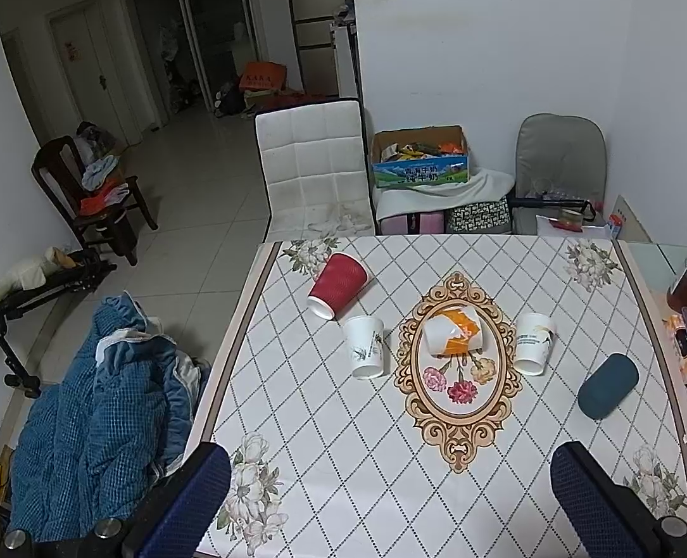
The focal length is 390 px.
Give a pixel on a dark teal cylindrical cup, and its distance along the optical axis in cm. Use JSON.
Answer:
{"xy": [608, 385], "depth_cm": 52.4}

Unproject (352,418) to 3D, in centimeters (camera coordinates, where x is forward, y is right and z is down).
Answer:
(64.7, 1.2, 24.2)

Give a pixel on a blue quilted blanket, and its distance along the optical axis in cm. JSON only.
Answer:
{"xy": [95, 406], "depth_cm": 92.8}

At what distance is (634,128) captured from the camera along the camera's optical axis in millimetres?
1117

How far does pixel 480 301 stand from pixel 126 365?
3.166 feet

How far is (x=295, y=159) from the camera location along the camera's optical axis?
58.16 inches

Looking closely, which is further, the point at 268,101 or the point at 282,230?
the point at 268,101

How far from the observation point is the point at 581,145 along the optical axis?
1.37m

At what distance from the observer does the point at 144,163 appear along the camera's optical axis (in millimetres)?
3482

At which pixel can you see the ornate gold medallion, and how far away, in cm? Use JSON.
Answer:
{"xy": [455, 399], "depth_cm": 63.2}

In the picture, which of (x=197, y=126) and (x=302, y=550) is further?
(x=197, y=126)

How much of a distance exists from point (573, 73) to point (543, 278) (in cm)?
102.7

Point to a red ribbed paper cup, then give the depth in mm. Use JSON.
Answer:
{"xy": [337, 284], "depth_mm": 765}

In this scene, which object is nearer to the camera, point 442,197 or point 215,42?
point 442,197

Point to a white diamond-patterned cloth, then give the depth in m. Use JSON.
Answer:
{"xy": [450, 495], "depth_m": 0.520}

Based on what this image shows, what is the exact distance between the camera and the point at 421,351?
71.1 centimetres

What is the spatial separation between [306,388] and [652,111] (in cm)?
144.0

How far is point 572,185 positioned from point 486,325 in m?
1.15

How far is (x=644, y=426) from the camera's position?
0.50 meters

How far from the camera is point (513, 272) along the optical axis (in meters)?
0.82

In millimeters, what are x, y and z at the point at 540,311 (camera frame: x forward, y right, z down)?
(728, 406, 60)

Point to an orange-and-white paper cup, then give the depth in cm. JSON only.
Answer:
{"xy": [453, 332], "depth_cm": 65.3}

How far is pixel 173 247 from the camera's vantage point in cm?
232.2
